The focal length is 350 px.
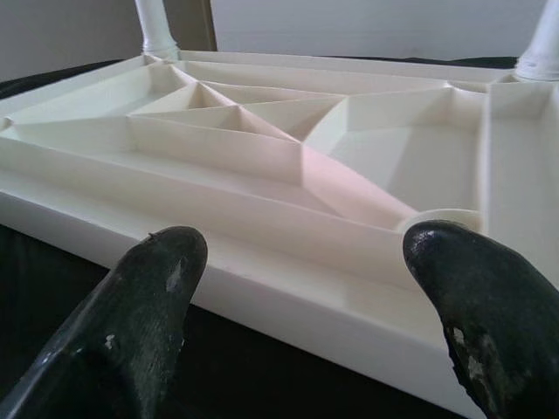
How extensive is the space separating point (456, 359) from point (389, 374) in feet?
0.172

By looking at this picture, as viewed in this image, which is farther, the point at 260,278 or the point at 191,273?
the point at 260,278

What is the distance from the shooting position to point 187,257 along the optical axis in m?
0.083

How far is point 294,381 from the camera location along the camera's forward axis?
0.432 ft

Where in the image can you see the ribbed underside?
[288,131]

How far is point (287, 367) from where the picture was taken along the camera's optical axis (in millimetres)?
136

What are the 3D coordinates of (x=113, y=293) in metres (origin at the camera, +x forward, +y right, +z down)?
(0.065, -0.031, 0.017)

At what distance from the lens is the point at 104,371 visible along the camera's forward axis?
0.057 m

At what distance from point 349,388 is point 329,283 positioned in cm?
3.8

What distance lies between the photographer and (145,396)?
62 millimetres

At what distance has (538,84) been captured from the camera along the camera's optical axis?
0.253 metres

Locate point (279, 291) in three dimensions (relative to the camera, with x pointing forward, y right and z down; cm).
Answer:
(12.6, 0.0, 3.1)

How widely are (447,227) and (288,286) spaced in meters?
0.059

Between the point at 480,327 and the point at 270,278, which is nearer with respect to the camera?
the point at 480,327

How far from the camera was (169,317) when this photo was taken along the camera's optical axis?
71mm

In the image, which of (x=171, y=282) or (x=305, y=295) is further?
(x=305, y=295)

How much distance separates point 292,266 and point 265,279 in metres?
0.013

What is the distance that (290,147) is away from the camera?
18.7cm
